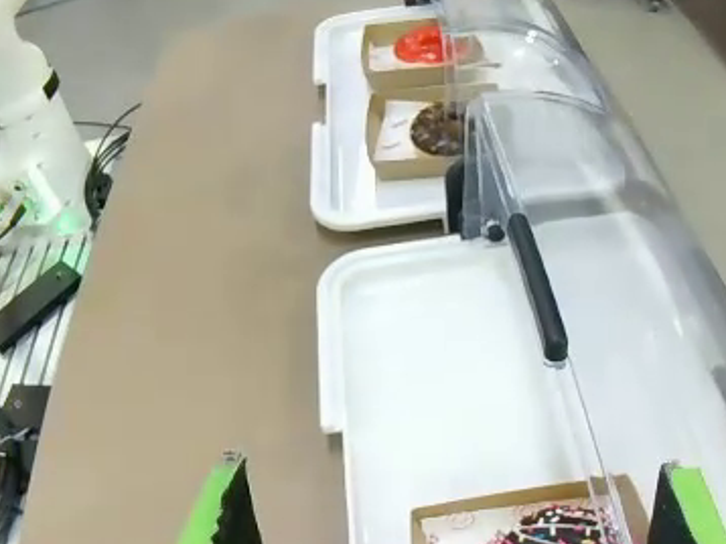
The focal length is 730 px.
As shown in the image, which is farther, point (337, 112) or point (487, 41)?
point (337, 112)

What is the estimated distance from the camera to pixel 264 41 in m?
1.025

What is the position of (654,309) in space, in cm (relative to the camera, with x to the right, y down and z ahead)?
(23.0, 2.9, 55.2)

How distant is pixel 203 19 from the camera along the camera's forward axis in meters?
3.273

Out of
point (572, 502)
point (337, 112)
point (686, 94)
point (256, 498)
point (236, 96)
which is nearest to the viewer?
point (572, 502)

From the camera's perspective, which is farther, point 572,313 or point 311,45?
point 311,45

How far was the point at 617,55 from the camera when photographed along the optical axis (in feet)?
8.256

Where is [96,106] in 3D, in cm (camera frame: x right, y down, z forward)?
(-109.3, -67.4, 283.0)

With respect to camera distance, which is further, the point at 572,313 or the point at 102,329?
the point at 102,329

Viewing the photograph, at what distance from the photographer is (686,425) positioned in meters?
0.477

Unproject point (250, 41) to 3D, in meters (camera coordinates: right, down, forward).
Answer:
(-0.167, -0.335, 1.032)

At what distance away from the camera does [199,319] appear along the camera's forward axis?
646 mm

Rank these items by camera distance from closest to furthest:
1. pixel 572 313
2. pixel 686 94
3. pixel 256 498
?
pixel 256 498 < pixel 572 313 < pixel 686 94

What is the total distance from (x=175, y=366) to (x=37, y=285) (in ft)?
1.386

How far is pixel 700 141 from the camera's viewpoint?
211.0 cm

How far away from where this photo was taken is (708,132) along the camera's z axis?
213.4 centimetres

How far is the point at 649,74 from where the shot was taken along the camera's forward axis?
7.900ft

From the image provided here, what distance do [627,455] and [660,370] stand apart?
78 mm

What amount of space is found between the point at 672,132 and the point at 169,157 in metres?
1.808

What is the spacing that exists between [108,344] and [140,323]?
1.40 inches

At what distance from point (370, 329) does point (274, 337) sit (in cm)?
8.3

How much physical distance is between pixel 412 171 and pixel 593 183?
0.178m

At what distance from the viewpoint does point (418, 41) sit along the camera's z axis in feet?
2.874
